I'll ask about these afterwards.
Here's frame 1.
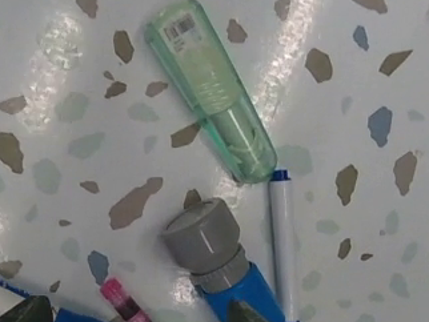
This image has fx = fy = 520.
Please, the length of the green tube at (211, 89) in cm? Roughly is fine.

8 cm

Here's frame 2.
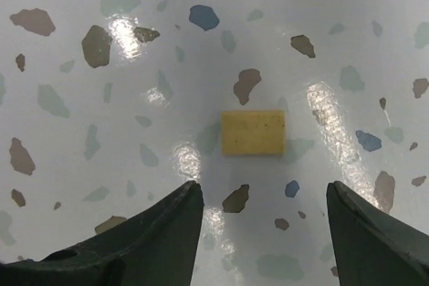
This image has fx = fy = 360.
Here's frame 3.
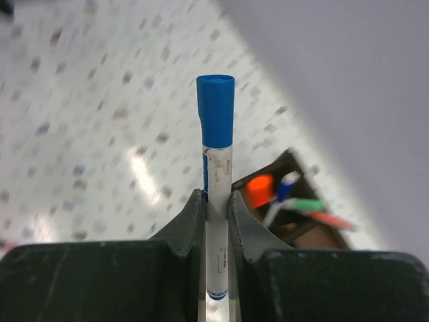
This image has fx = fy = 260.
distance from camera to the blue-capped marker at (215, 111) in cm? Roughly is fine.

11 cm

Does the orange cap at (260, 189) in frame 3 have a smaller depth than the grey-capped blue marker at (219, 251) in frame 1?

Nope

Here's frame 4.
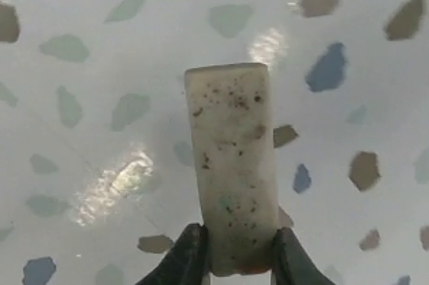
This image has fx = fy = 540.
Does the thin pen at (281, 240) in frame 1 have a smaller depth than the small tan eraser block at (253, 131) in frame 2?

Nope

